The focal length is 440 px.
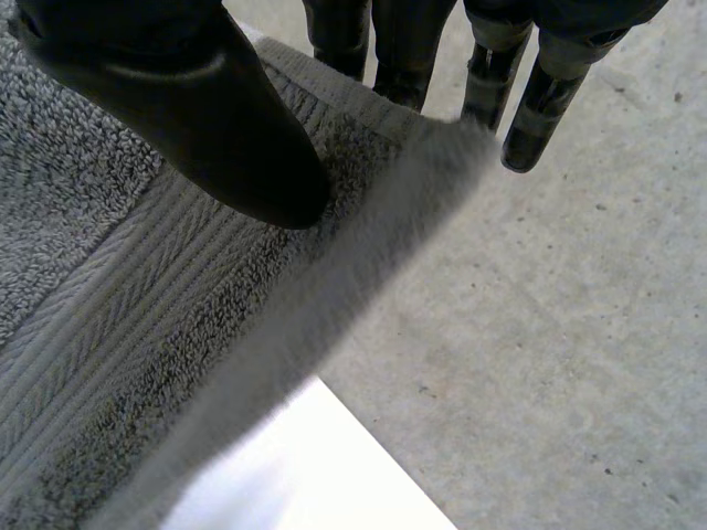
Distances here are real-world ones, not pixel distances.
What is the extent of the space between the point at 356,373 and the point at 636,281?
394 millimetres

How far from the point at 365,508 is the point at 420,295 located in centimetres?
28.3

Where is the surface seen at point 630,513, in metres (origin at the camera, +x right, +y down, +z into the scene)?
(0.358, 0.322, 0.550)

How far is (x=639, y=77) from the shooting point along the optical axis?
0.53m

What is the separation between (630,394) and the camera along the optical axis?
54.5cm

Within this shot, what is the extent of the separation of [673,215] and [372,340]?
41.7cm

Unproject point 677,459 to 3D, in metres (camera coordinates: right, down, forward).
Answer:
(0.405, 0.245, 0.532)

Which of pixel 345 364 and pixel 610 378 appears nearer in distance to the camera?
pixel 610 378

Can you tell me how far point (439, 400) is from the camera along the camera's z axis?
61.7cm

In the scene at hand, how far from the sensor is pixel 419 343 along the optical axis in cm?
62.3

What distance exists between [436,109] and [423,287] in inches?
9.81

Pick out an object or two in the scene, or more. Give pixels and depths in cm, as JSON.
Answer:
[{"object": "wall", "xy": [574, 331], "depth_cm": 56.2}]

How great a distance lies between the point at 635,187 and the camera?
1.758 feet

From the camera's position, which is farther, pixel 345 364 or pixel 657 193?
pixel 345 364

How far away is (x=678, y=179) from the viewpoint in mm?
522

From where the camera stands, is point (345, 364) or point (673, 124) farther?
point (345, 364)

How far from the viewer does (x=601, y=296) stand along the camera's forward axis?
55.2 centimetres

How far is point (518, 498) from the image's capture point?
1.933 ft
